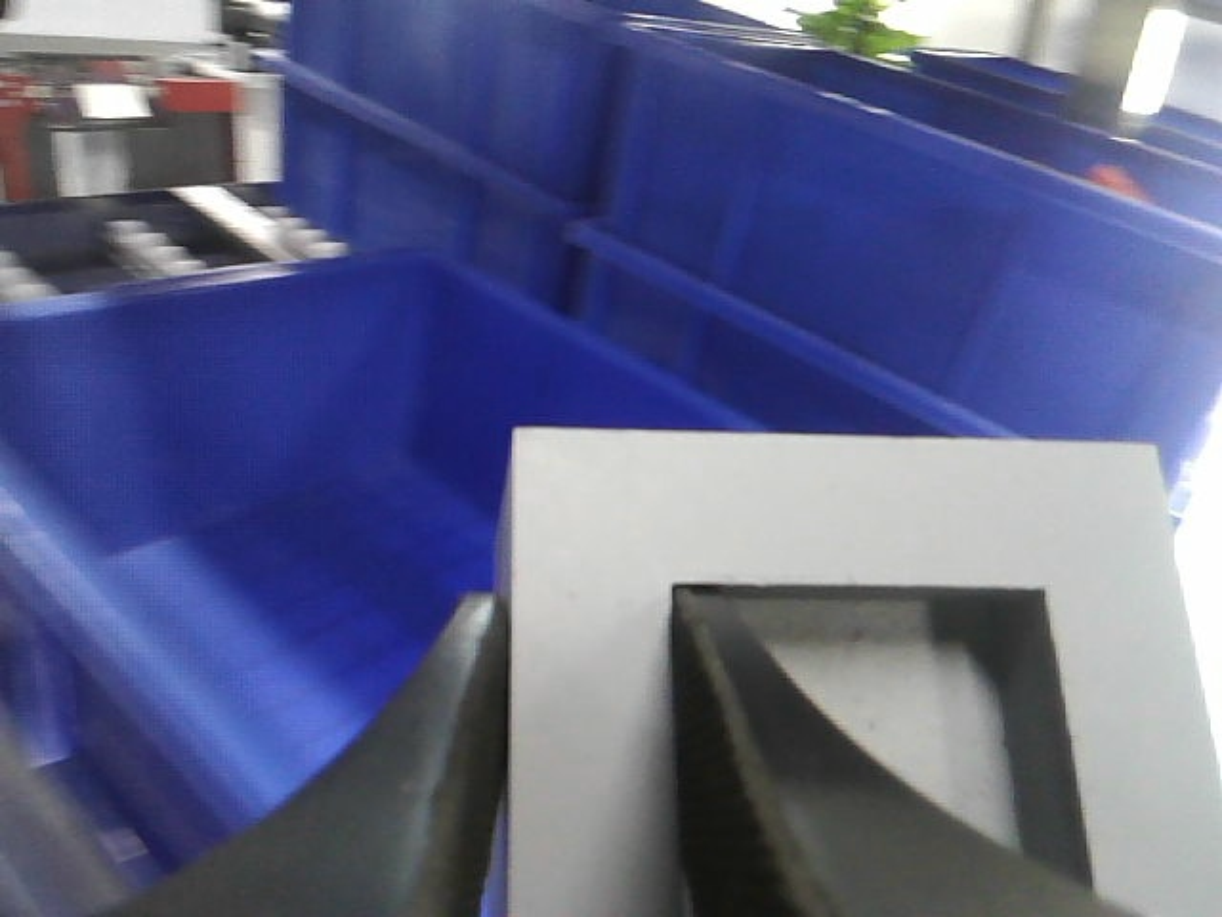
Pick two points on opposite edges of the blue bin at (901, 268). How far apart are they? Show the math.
Physical size ~ 16.2 cm
Endpoints: (865, 376), (946, 137)
Size in the image = sqrt((946 - 865)**2 + (376 - 137)**2) = 252 px
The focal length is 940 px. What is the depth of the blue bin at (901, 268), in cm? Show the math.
Distance = focal length * physical size / size in the image = 940 * 16.2 / 252 = 60.4 cm
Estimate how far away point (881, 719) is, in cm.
12.5
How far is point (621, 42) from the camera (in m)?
0.74
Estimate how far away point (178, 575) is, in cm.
58.9
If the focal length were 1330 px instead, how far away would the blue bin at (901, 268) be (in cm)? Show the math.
Distance = focal length * physical size / size in the image = 1330 * 16.2 / 252 = 85.5 cm
